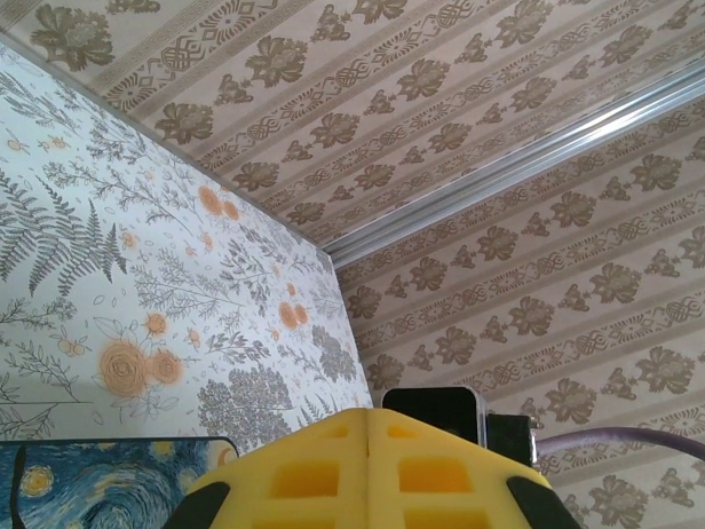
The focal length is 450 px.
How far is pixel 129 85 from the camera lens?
47.9 cm

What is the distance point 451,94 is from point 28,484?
61.2 centimetres

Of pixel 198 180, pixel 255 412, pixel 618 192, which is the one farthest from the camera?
pixel 618 192

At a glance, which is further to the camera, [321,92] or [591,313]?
[591,313]

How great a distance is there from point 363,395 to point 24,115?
1.870ft

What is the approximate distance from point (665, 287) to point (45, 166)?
78.4 centimetres

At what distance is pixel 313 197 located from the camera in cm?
74.9

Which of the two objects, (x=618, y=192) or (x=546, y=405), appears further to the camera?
(x=618, y=192)

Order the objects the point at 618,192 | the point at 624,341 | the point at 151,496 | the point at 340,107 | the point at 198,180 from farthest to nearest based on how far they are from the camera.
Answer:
the point at 618,192 → the point at 624,341 → the point at 340,107 → the point at 198,180 → the point at 151,496

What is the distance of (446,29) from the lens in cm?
52.6

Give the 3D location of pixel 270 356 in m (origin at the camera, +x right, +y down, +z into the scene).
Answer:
(-0.097, 0.110, 0.532)

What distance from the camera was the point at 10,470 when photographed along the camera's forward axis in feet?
0.599

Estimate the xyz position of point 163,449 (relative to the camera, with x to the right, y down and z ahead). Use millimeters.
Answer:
(-107, 104, 251)

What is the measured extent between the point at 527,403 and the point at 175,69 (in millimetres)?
665

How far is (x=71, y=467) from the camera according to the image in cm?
20.3

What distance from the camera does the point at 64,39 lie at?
420mm

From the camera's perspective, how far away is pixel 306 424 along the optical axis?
1.760ft

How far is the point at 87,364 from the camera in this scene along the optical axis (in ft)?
1.034

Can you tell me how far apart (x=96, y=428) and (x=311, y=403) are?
30.1 centimetres

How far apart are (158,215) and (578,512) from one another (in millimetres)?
676

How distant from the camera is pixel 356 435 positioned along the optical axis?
0.077 meters

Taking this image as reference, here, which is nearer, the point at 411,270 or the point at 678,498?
the point at 678,498

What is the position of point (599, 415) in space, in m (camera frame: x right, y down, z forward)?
(0.363, 0.222, 0.645)
